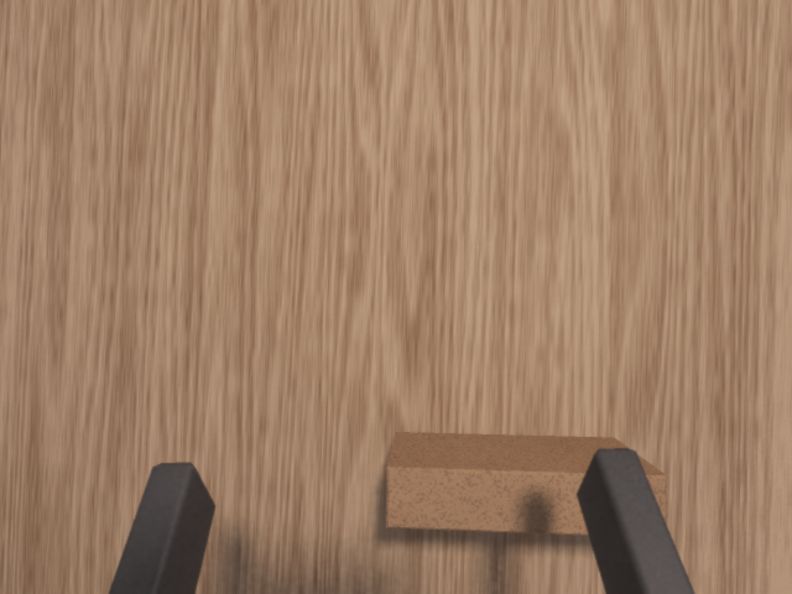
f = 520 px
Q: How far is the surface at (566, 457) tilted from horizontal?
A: ~90 deg.
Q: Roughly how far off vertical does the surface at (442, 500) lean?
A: ~90 deg.
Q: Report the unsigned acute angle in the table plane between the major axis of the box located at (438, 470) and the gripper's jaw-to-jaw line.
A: ~2 deg.
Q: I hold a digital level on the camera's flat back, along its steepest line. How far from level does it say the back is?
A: ~4 deg.
